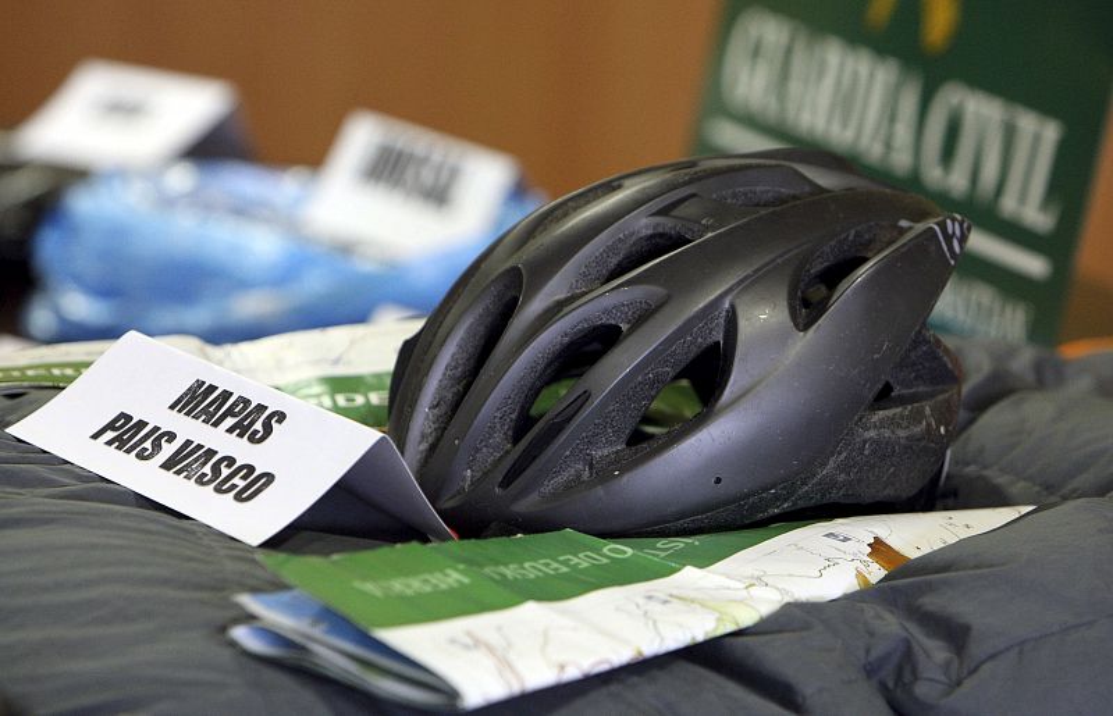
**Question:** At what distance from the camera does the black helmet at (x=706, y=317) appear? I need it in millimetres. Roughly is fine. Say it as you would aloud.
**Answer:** Eight hundred ninety-one millimetres.

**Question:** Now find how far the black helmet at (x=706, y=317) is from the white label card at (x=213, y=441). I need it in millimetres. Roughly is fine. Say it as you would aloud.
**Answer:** Two hundred four millimetres.

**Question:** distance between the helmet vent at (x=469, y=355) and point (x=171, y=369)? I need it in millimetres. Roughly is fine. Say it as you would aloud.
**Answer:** One hundred twenty-seven millimetres.

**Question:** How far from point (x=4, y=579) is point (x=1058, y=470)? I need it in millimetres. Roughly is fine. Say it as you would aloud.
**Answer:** Four hundred sixty-seven millimetres.

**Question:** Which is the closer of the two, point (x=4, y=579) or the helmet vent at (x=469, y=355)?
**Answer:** Point (x=4, y=579).

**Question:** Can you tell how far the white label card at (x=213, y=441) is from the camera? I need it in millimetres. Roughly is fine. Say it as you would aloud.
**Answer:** Eight hundred sixty-three millimetres.

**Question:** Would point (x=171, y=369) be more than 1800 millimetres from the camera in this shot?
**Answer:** Nope.

